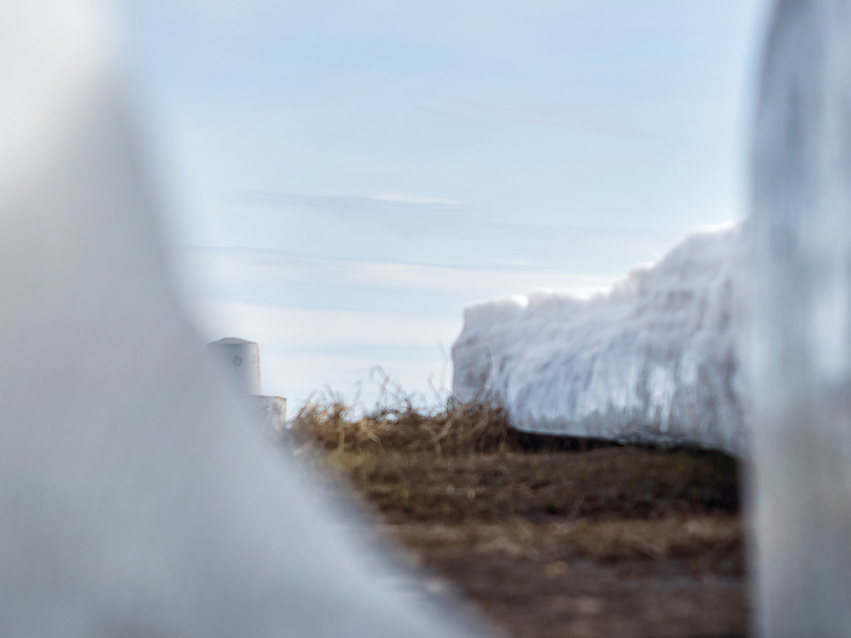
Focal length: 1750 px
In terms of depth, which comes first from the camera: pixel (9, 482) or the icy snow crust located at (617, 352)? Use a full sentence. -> Weighing pixel (9, 482) against the icy snow crust located at (617, 352) for camera distance, the nearer is pixel (9, 482).
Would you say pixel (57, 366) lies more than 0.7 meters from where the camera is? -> Yep.
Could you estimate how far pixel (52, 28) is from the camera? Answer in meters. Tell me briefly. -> The distance from the camera to pixel (52, 28) is 1.25 meters.
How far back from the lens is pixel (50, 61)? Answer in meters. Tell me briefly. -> Measured from the camera, pixel (50, 61) is 1.25 meters away.
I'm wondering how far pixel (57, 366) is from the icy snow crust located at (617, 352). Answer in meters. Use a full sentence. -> The 3D distance between the icy snow crust located at (617, 352) and pixel (57, 366) comes to 2.46 meters.
